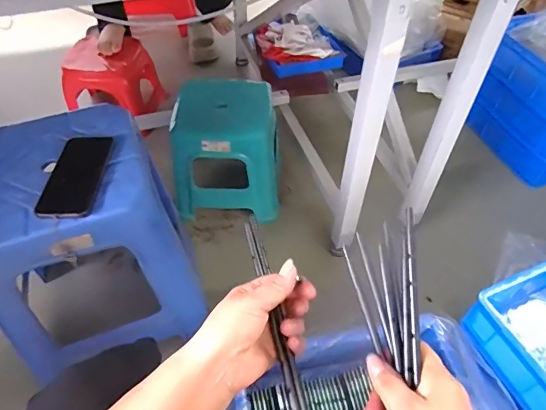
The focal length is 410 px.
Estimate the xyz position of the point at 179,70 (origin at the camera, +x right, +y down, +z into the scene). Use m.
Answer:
(-0.387, -0.554, 1.707)

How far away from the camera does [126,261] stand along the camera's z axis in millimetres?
1048

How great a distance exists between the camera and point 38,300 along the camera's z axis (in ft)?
3.27

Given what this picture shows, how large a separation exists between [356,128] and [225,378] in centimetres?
55.0

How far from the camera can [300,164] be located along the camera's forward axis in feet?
4.32

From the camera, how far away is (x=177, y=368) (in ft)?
1.11

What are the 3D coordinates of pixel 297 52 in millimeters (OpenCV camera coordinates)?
(76, -468, 1269)

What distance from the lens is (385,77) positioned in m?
0.68

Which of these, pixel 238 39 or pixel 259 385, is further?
pixel 238 39

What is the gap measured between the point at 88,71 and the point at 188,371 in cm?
116.5

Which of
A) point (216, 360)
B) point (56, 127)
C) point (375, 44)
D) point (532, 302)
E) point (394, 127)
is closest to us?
point (216, 360)

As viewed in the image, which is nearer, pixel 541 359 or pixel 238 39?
pixel 541 359

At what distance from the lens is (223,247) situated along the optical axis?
112.0 centimetres

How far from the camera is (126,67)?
49.78 inches

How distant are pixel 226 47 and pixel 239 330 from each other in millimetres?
1457

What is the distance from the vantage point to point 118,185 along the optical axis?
0.62 metres

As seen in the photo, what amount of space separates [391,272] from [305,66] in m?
1.05

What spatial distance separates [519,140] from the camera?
1159 millimetres

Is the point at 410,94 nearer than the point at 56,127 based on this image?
No

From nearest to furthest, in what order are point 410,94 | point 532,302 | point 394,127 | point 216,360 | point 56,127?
point 216,360 → point 56,127 → point 532,302 → point 394,127 → point 410,94

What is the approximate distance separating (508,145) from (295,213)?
63.6cm

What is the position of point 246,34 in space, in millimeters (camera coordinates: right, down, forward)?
(-97, -623, 1506)

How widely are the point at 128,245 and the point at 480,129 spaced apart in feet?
3.35
